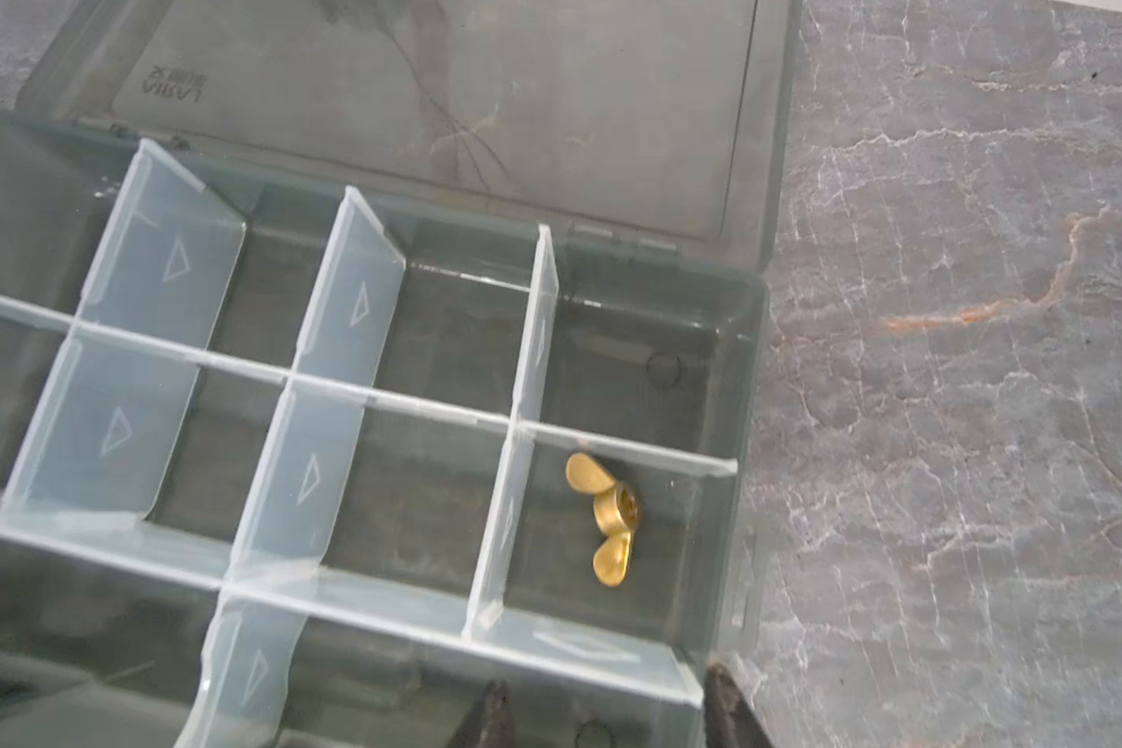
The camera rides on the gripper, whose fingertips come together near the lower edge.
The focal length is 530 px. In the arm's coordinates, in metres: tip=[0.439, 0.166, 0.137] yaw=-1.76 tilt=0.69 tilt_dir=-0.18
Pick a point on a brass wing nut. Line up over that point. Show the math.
Brass wing nut: at (614, 499)
Where the gripper would land: (608, 628)
Gap right in the picture ≈ 0.002 m
Gap up in the picture ≈ 0.045 m
Picture right, in the arm's axes = (cos(yaw), sin(yaw)) = (cos(-1.76), sin(-1.76)) = (-0.188, -0.982)
Picture up, in the arm's axes = (-sin(yaw), cos(yaw)) = (0.982, -0.188)
Move = gap right × picture right + gap up × picture up = 0.002 × (-0.188, -0.982) + 0.045 × (0.982, -0.188) = (0.044, -0.010) m
Goal = tip + move = (0.439, 0.166) + (0.044, -0.010) = (0.483, 0.156) m
Length of the move = √(0.044² + (-0.010)²) = 0.045 m
Lined up to begin with (within 0.02 m)? 0.045 ≥ 0.02, so no
